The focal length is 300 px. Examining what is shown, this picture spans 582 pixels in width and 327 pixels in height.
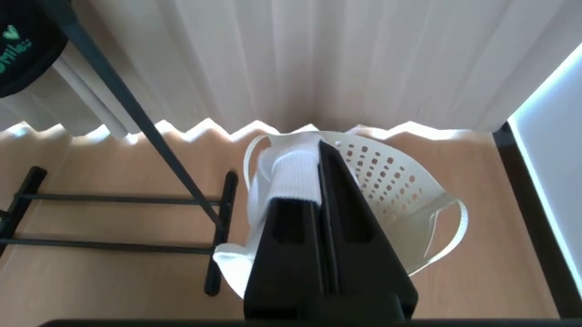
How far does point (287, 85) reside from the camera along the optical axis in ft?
3.20

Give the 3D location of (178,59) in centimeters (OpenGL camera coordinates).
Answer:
(-35.2, 33.7, -94.3)

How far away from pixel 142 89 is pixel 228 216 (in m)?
0.54

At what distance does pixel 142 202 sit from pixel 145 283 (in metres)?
0.28

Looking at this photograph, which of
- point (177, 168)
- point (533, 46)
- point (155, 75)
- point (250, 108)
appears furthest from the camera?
point (250, 108)

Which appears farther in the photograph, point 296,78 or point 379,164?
point 296,78

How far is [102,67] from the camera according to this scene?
42.7 centimetres

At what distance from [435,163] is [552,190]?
0.33 m

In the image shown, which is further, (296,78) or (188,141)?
(188,141)

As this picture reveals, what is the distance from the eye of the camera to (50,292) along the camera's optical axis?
35.92 inches

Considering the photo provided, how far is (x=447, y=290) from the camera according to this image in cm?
82.3

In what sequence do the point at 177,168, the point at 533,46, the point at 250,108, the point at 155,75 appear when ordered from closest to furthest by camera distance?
the point at 177,168, the point at 533,46, the point at 155,75, the point at 250,108

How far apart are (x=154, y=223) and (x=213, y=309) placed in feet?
1.18

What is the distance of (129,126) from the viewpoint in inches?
43.96

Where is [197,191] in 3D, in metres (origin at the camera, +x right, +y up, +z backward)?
(-0.230, -0.067, -0.748)

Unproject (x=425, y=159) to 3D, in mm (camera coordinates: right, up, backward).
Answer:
(493, 19, -1067)

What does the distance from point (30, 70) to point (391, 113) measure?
98.2 cm

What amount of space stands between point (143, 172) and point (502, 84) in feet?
4.09

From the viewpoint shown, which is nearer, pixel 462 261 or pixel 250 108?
pixel 462 261

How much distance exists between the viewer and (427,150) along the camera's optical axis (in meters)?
1.08

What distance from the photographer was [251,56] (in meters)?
0.91

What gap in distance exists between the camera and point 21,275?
944 mm

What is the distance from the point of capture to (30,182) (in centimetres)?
110.1
